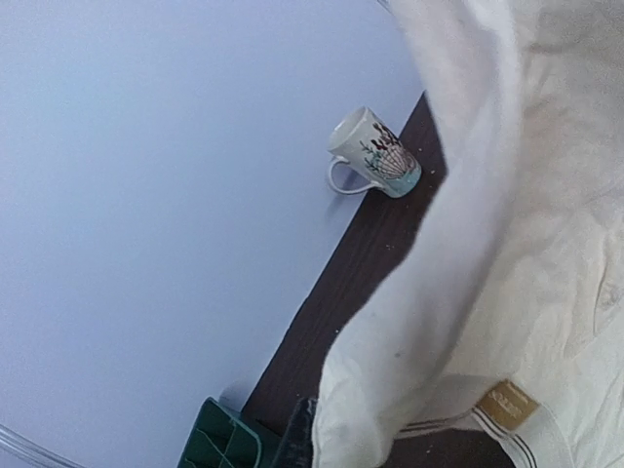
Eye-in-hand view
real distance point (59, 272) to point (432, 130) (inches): 27.0
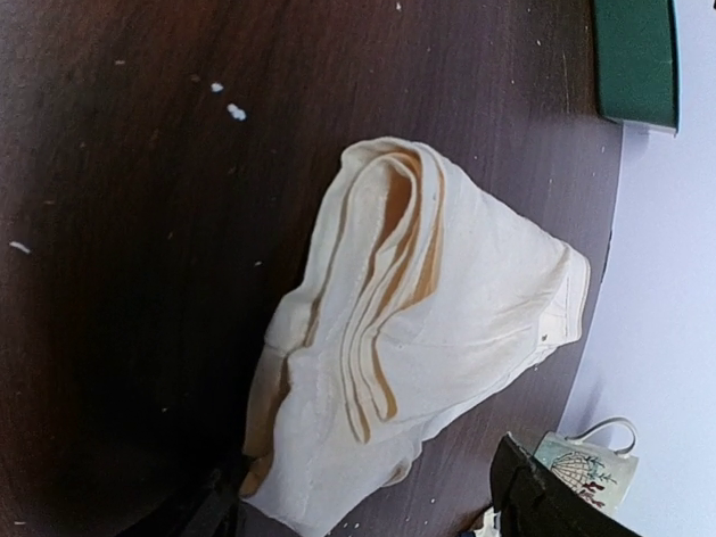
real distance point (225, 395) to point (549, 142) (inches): 8.8
